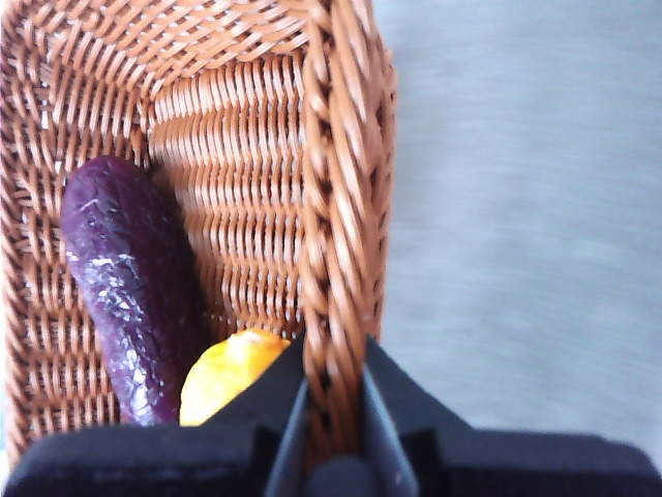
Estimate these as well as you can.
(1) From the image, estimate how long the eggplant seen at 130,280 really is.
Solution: about 10.7 cm
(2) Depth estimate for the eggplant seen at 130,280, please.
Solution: about 18.6 cm
